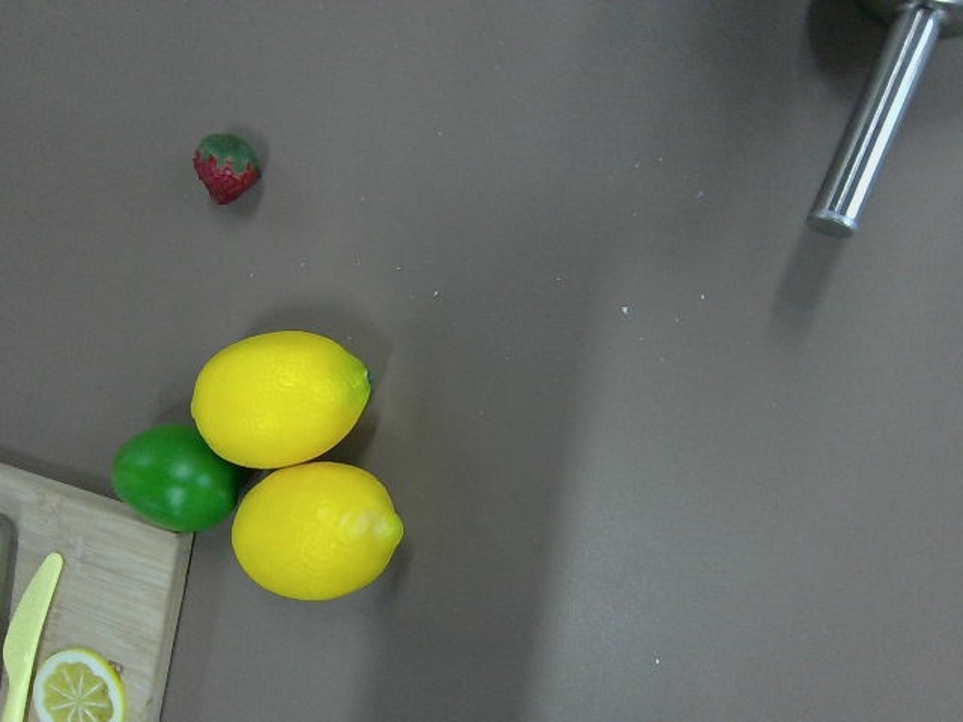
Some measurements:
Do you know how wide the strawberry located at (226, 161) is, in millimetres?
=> 30 millimetres
